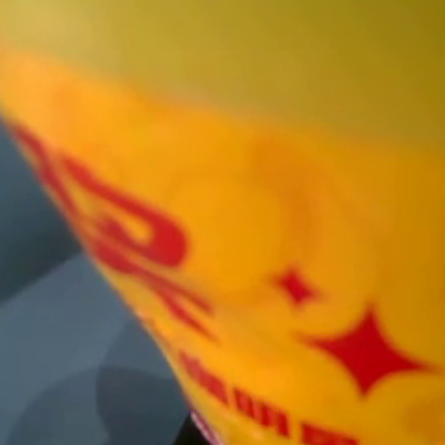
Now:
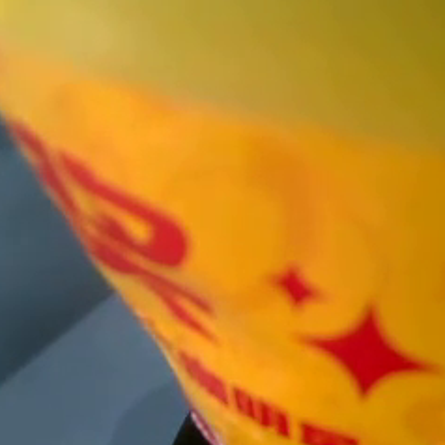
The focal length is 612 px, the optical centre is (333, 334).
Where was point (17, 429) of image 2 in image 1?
[42, 335]
